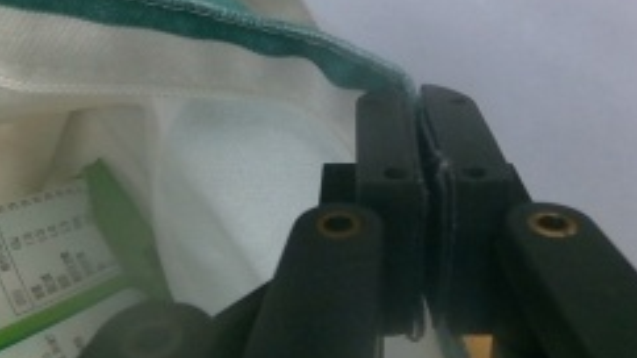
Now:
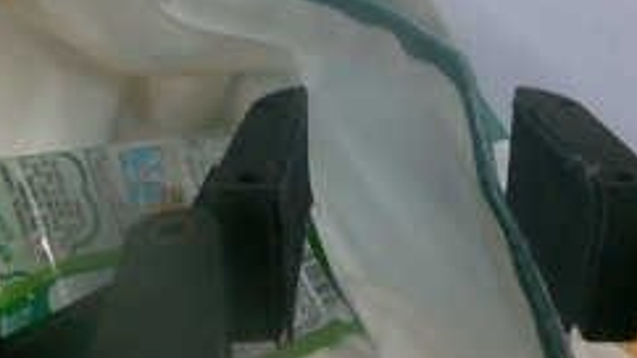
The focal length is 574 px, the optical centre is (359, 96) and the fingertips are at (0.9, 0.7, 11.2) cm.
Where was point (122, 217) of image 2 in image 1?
out of view
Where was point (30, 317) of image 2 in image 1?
out of view
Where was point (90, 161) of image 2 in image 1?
out of view
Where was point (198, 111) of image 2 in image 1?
[23, 166]
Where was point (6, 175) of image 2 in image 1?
out of view
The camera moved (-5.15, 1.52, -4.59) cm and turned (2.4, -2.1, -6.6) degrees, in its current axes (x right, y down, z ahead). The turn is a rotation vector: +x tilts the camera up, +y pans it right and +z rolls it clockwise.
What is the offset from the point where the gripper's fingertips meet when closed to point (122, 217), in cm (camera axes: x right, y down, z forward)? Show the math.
Same point in image 1: out of view, so can't triangulate
Depth by eye: about 20.0 cm
Right of the camera = (x - centre x) * depth / focal length = (122 - 359) * 20.0 / 574 = -8.3 cm
Down from the camera = (y - centre y) * depth / focal length = (217 - 96) * 20.0 / 574 = 4.2 cm
From the fingertips = (right, down, depth) - fingertips = (-8.3, 4.2, 20.0) - (0.9, 0.7, 11.2) = (-9.2, 3.5, 8.8) cm
Is that point where the fingertips would close? no
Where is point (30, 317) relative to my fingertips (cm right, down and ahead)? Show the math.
Same point in image 1: out of view, so can't triangulate
Depth by eye: about 16.9 cm
Right of the camera = (x - centre x) * depth / focal length = (30 - 359) * 16.9 / 574 = -9.7 cm
Down from the camera = (y - centre y) * depth / focal length = (317 - 96) * 16.9 / 574 = 6.5 cm
From the fingertips = (right, down, depth) - fingertips = (-9.7, 6.5, 16.9) - (0.9, 0.7, 11.2) = (-10.6, 5.8, 5.7) cm
Is that point where the fingertips would close? no
